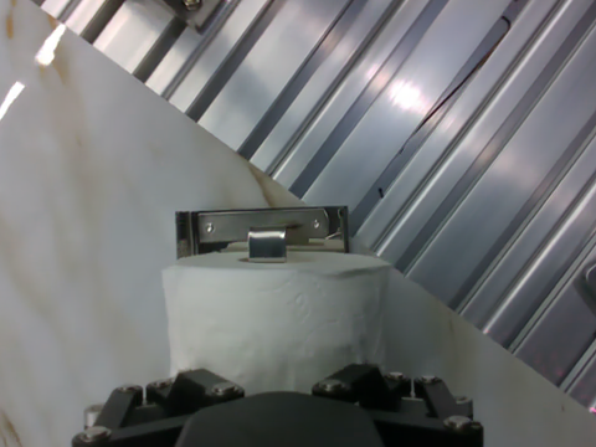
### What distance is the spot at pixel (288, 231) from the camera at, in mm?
I'd say 332 mm.

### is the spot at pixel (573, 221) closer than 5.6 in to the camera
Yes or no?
No.

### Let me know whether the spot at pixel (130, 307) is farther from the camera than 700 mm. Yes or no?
No.

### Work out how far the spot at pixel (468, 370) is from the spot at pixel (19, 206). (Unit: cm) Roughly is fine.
roughly 29 cm

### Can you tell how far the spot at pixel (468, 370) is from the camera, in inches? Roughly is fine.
Around 14 in.

